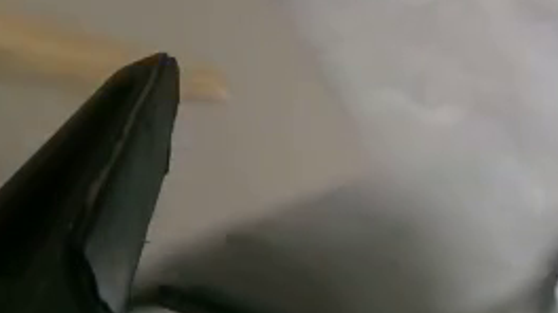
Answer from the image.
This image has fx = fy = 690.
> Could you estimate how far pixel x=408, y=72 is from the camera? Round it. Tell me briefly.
In this image, the depth of pixel x=408, y=72 is roughly 83 cm.
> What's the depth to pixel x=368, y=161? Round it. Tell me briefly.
Pixel x=368, y=161 appears at a camera distance of 83 cm.
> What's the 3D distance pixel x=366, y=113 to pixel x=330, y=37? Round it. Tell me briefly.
The distance separating pixel x=366, y=113 and pixel x=330, y=37 is roughly 10 cm.
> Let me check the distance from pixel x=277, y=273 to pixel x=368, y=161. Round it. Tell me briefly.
Straight-line distance, pixel x=277, y=273 to pixel x=368, y=161: 17 cm.
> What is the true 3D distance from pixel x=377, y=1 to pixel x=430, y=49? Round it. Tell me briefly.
A string stretched from pixel x=377, y=1 to pixel x=430, y=49 would measure 9 cm.
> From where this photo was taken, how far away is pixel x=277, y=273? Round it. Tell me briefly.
Relative to the camera, pixel x=277, y=273 sits at a depth of 86 cm.
